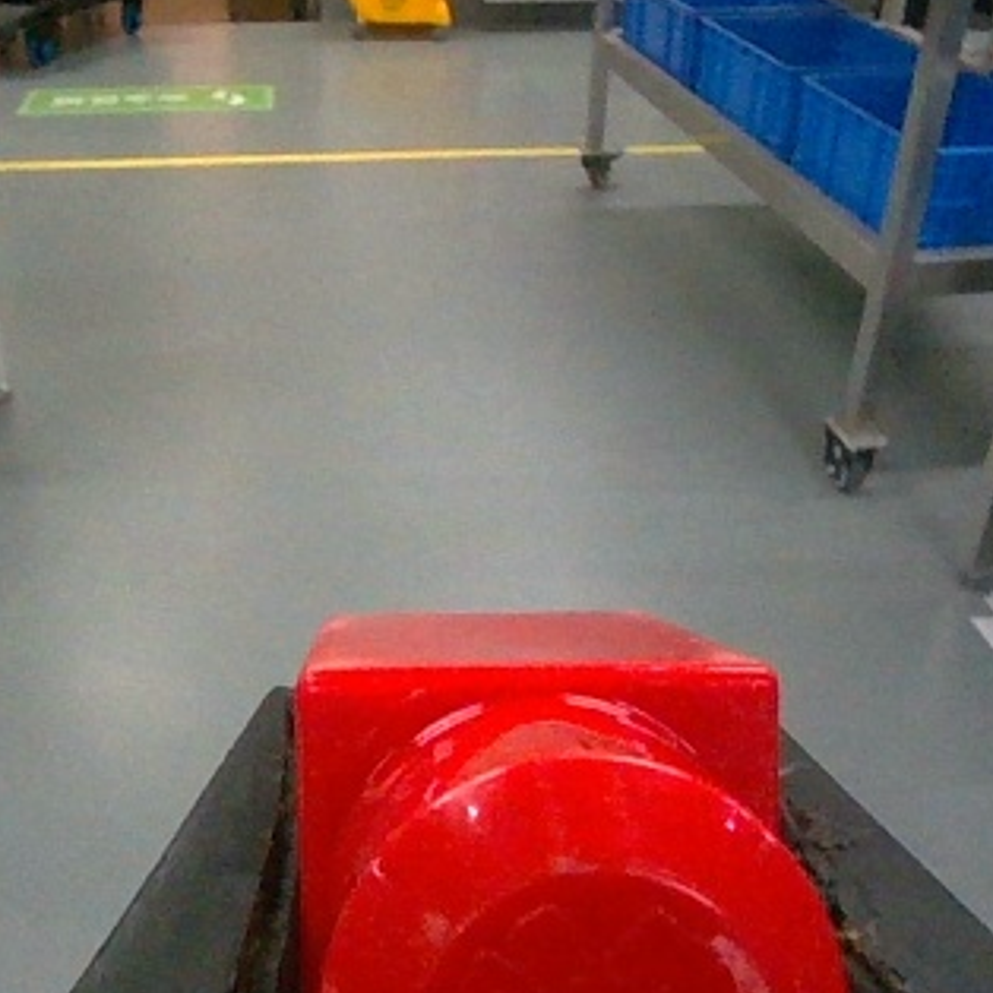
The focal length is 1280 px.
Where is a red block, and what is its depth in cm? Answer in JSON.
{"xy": [580, 959], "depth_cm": 6.4}
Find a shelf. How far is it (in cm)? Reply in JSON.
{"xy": [880, 216], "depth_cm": 194.5}
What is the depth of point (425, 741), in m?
0.077
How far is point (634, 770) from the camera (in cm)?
6.7
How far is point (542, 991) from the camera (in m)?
0.064
